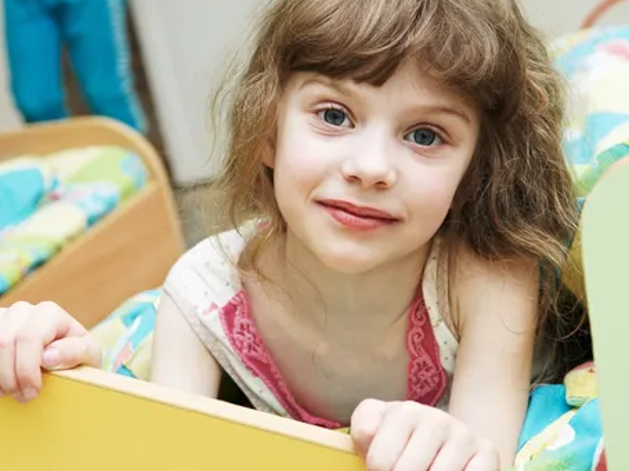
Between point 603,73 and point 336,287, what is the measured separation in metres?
0.53

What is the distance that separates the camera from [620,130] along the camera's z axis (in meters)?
1.04

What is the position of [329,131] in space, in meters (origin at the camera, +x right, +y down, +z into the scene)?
(0.01, -0.08, 0.77)

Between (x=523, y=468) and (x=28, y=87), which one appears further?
(x=28, y=87)

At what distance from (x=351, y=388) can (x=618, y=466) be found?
0.48 meters

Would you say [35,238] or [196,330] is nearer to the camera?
[196,330]

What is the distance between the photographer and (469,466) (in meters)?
0.55

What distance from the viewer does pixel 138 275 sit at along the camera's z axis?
1672 millimetres

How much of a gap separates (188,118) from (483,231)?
1.89m

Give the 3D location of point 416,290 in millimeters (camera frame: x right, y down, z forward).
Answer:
(97, 52, 907)

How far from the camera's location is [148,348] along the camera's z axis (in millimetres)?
1029

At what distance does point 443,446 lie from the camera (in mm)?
565

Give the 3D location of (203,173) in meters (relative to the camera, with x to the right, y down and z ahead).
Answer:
(-0.30, -0.17, 2.59)

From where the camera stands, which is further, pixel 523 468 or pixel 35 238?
pixel 35 238

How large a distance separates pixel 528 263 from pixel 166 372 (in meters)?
0.35

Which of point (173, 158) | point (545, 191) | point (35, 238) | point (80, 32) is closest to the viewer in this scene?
point (545, 191)

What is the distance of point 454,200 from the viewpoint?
864 mm

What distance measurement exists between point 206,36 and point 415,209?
6.27 ft

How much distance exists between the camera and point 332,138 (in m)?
0.77

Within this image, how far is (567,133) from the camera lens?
3.59ft

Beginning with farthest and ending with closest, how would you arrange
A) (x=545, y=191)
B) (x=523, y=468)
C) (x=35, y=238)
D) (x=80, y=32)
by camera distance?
1. (x=80, y=32)
2. (x=35, y=238)
3. (x=545, y=191)
4. (x=523, y=468)

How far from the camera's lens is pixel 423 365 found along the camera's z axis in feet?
2.98

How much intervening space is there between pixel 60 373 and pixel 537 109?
1.50ft
